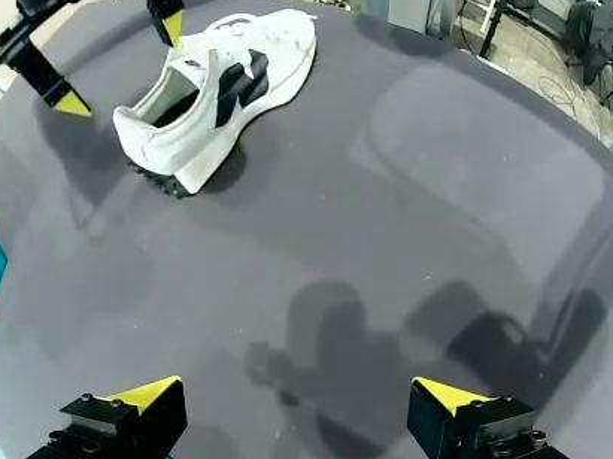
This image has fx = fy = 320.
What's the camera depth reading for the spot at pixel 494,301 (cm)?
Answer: 26.5
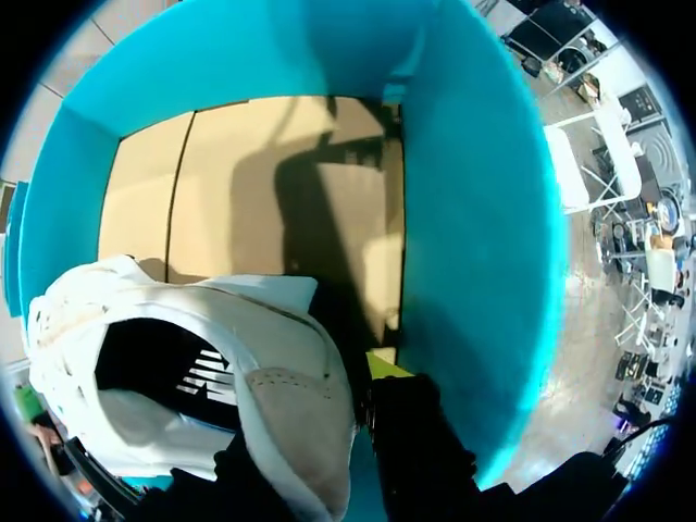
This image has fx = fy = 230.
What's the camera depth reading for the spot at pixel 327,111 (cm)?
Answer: 17.6
